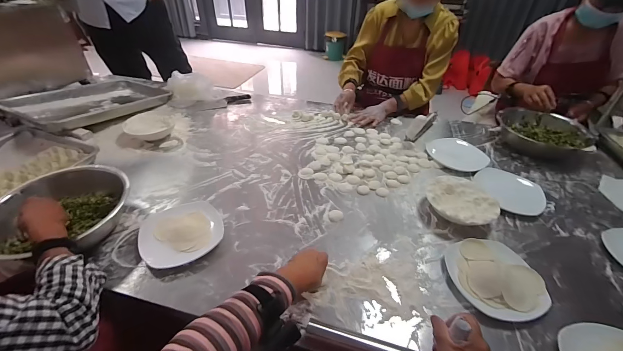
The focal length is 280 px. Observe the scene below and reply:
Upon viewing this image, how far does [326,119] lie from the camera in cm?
117.0

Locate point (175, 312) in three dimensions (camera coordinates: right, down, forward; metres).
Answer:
(-0.260, 0.262, 0.544)

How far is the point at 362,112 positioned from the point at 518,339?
2.850 feet

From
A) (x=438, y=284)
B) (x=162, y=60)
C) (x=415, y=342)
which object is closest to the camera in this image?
(x=415, y=342)

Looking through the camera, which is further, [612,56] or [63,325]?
[612,56]

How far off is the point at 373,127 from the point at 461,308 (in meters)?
0.710

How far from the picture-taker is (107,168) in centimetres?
73.9

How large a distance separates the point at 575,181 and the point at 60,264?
133.9 centimetres

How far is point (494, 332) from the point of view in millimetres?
532

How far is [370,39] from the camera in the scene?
4.206 feet

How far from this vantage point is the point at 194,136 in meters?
1.029

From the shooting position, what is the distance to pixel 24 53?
1029 mm

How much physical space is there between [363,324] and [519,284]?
1.110ft

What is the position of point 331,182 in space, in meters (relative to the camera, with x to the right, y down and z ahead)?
(0.061, 0.020, 0.853)

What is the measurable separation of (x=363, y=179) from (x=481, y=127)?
681mm

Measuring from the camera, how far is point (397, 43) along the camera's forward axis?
1.228m

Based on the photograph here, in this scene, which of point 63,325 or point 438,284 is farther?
point 438,284

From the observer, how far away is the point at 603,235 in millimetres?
731

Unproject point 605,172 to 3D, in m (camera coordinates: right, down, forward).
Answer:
(0.992, -0.009, 0.959)

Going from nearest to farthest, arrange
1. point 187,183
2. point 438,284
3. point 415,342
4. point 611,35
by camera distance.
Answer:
point 415,342, point 438,284, point 187,183, point 611,35

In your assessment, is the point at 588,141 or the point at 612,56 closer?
the point at 588,141

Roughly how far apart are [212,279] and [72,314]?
0.758 ft

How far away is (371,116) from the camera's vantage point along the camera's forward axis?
119.0cm
